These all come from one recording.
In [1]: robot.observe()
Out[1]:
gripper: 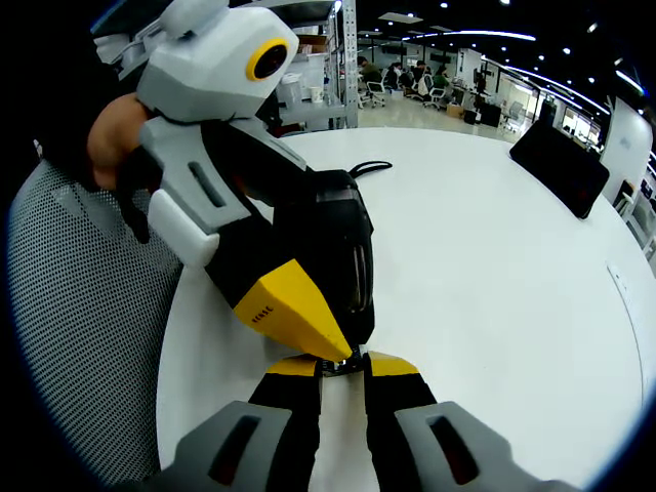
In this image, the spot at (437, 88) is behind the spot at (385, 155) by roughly 118.0 inches.
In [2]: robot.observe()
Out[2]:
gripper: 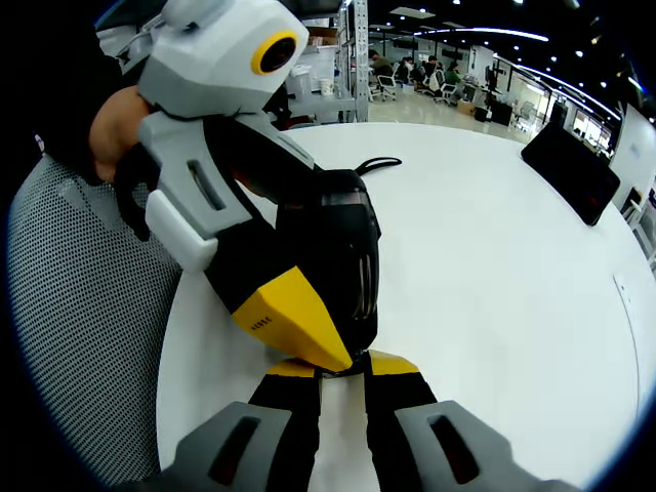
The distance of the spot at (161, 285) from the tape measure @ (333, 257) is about 7.5 inches.
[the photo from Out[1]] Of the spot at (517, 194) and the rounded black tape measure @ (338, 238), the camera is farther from the spot at (517, 194).
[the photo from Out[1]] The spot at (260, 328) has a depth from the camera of 3.0 inches.
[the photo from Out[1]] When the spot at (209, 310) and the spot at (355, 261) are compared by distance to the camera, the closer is the spot at (355, 261).
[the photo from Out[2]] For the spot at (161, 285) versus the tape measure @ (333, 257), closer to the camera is the tape measure @ (333, 257).
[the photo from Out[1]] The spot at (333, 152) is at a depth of 12.7 inches.
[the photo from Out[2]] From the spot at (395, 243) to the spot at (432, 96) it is 201.4 inches.
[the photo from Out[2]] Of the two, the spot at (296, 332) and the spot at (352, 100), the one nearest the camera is the spot at (296, 332).
